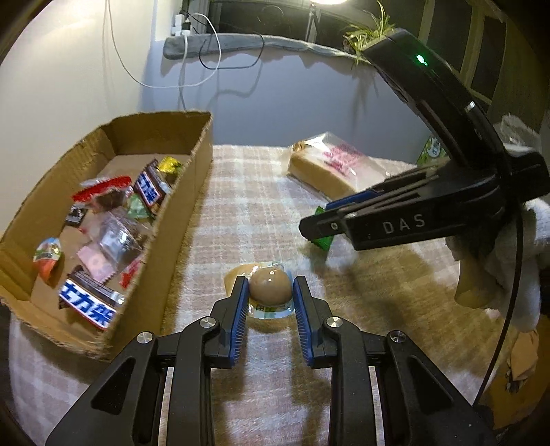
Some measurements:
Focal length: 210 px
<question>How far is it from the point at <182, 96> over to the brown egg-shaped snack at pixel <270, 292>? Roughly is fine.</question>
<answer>0.67 m</answer>
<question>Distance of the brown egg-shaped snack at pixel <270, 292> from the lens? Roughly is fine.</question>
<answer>0.12 m</answer>
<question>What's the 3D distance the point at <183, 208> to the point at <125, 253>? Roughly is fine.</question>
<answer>0.06 m</answer>
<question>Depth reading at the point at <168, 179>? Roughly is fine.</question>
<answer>0.20 m</answer>
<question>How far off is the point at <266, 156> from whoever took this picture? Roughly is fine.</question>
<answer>0.28 m</answer>
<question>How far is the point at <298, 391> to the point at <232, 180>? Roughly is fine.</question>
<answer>0.21 m</answer>
